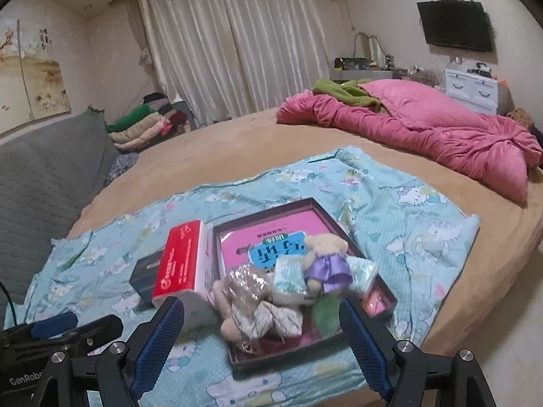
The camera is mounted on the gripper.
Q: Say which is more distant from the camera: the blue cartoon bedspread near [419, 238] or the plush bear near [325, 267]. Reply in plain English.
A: In this photo, of the blue cartoon bedspread near [419, 238] and the plush bear near [325, 267], the more distant one is the blue cartoon bedspread.
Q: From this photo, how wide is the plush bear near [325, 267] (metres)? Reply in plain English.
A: The plush bear near [325, 267] has a width of 0.06 m.
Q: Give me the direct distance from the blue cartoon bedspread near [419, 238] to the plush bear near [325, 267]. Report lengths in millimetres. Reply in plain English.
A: From the blue cartoon bedspread near [419, 238] to the plush bear near [325, 267] it is 234 mm.
